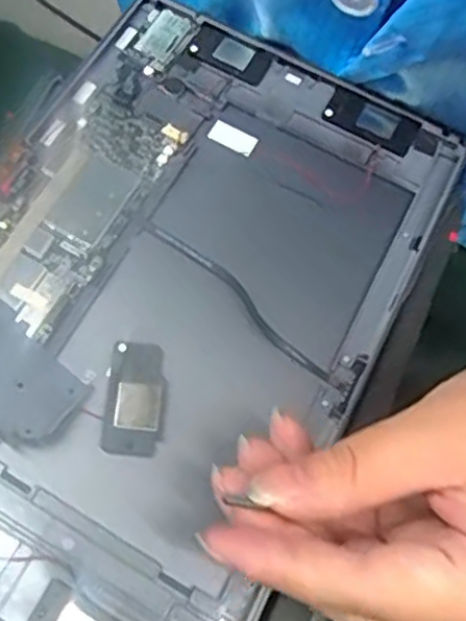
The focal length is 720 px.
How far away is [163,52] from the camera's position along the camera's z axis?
1.047 feet

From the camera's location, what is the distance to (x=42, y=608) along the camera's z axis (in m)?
0.235

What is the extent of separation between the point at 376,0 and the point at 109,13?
122.6 cm

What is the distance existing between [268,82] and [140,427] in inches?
6.52

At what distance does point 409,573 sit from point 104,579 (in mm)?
101

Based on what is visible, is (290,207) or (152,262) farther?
(290,207)

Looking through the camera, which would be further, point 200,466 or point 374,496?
point 200,466

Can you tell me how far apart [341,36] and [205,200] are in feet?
0.304

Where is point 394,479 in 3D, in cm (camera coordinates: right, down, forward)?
(4.4, 4.6, 21.1)

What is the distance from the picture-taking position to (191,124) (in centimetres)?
30.8

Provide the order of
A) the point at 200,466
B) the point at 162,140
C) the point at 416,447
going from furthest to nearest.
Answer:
the point at 162,140, the point at 200,466, the point at 416,447

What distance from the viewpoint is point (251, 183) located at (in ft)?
1.012

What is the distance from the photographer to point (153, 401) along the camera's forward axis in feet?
0.855

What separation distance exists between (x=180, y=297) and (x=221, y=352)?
26 mm

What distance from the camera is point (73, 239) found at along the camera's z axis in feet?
0.918

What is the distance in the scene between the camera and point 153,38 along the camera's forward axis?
0.321 meters

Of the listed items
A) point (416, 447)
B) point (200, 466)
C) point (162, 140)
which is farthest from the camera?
point (162, 140)

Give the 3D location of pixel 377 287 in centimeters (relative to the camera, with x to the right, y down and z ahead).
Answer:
(5.7, -1.0, 29.2)

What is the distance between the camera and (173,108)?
12.19 inches

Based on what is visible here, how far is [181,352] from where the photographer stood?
0.909 ft

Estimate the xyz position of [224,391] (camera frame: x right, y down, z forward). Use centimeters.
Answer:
(-0.3, 3.0, 27.5)

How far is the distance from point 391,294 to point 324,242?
1.64 inches

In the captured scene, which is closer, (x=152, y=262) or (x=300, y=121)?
(x=152, y=262)
